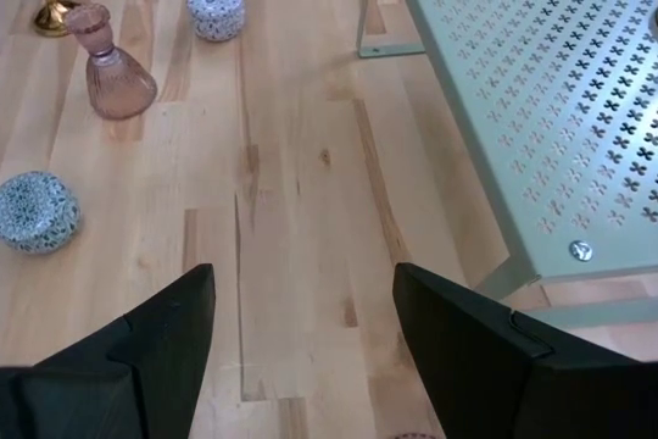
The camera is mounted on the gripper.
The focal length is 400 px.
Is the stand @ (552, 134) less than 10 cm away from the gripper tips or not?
no
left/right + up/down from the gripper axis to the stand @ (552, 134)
right: 12.8 cm, up: 2.6 cm
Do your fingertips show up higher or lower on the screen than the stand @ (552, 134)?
lower
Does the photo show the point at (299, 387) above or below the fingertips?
below
